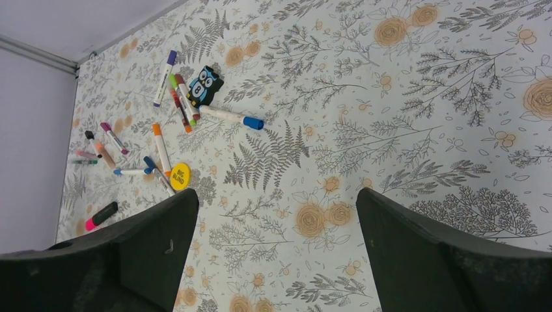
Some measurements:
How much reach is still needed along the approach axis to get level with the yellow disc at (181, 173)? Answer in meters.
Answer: 0.23 m
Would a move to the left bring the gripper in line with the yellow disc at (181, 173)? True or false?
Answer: True
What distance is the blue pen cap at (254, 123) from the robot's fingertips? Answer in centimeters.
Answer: 29 cm
